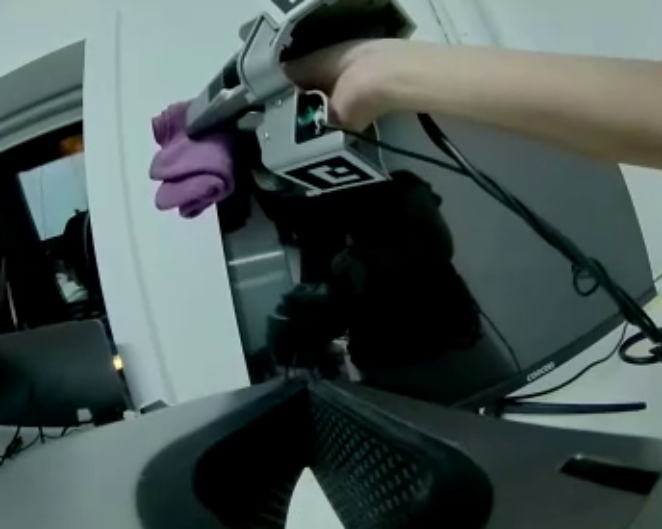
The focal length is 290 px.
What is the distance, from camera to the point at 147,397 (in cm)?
61.3

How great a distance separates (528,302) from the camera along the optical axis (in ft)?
1.02

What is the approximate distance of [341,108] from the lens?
0.16m

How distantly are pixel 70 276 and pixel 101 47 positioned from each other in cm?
69.5

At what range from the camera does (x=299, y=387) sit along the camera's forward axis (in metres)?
0.10

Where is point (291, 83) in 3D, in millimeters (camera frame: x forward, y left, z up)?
(150, 22, 106)

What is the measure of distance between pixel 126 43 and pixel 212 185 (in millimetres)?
818

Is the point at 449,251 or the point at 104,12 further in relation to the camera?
the point at 104,12

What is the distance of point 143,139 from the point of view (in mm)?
602

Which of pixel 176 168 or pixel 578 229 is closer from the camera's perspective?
pixel 176 168

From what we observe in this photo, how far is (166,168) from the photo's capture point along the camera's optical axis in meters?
0.22

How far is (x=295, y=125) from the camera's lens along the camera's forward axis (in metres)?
0.15

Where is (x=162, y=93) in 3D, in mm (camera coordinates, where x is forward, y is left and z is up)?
(604, 435, 439)

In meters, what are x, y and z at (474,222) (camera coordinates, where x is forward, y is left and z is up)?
(0.315, -0.166, 0.046)

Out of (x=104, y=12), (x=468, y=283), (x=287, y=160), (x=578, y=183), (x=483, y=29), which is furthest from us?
(x=483, y=29)

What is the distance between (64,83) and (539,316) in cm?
134.6

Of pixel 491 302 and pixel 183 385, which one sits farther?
pixel 183 385

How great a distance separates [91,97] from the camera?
1.789 feet

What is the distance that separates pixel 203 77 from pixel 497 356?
847 mm

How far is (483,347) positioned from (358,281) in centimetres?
15.8

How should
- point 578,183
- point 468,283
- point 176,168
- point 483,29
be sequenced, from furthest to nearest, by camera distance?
point 483,29 > point 578,183 > point 468,283 > point 176,168

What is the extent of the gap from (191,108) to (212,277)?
19.31 inches

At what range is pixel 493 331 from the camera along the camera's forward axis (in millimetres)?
301
